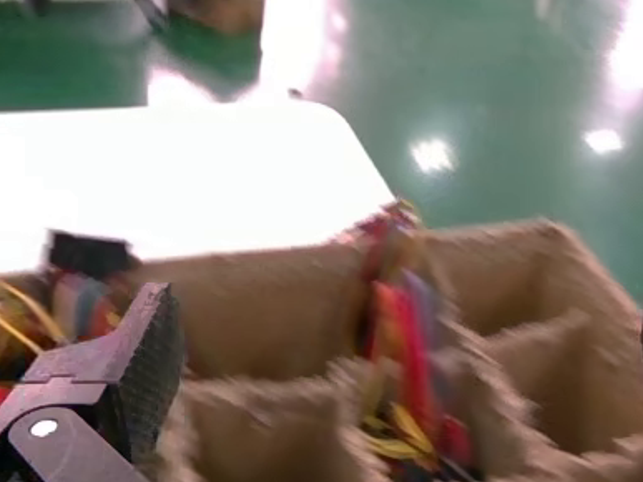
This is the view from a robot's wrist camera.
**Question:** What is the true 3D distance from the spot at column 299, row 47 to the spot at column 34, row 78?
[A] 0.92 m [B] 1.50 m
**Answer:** [A]

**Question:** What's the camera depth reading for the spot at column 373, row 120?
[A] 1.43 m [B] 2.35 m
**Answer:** [B]

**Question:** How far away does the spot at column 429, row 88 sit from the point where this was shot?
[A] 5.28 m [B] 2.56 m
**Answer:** [B]

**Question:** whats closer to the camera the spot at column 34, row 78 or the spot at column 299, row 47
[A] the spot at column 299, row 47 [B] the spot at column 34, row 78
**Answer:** [B]

